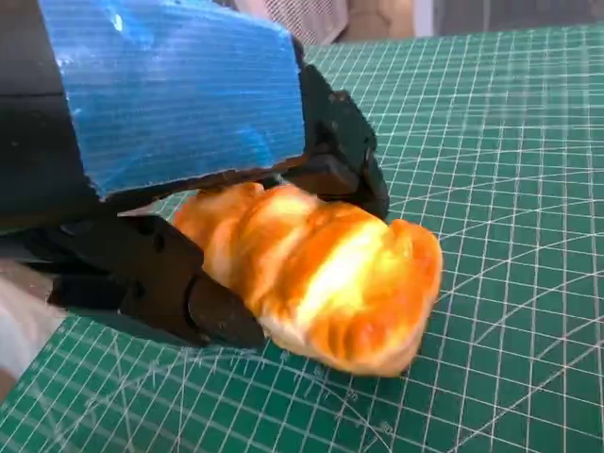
Along the viewing direction, how far away is the spot at pixel (272, 382)?
a. 0.145 metres b. 0.077 metres
a
Which is the closer of the two, the spot at pixel (379, 420) or the spot at pixel (506, 182)?
a. the spot at pixel (506, 182) b. the spot at pixel (379, 420)
b
Is the separation between the spot at pixel (527, 373) and the camera under 0.2 metres?
a. Yes b. No
a
If you measured straight from the spot at pixel (272, 382) to the spot at pixel (379, 420) with a ruler, what would you get?
a. 0.043 metres b. 0.021 metres
a
